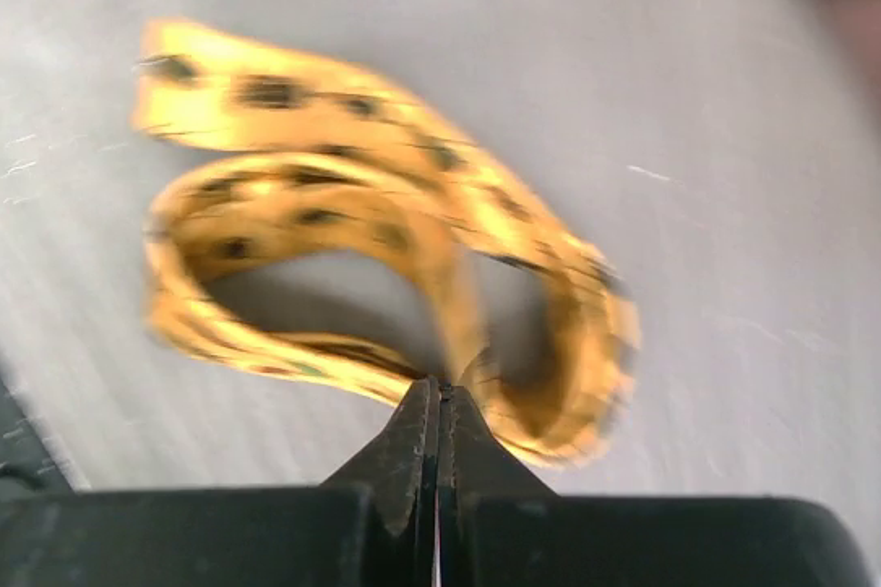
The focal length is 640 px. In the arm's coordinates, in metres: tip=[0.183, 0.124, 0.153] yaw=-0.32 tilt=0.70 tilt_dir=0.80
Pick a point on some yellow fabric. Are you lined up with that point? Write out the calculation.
Yellow fabric: pixel (356, 167)
Spot straight below the gripper: (337, 285)
Gap right in the picture ≈ 0.002 m
Gap up in the picture ≈ 0.050 m
Picture right, in the arm's axes = (cos(yaw), sin(yaw)) = (cos(-0.32), sin(-0.32)) = (0.949, -0.315)
Picture up, in the arm's axes = (-sin(yaw), cos(yaw)) = (0.315, 0.949)
Move = gap right * picture right + gap up * picture up = 0.002 * (0.949, -0.315) + 0.050 * (0.315, 0.949) = (0.018, 0.047) m
Target = tip + move = (0.183, 0.124) + (0.018, 0.047) = (0.201, 0.171) m
Distance to move = sqrt(0.018^2 + 0.047^2) = 0.050 m
Lined up (within 0.02 m)? 0.050 >= 0.02, so no
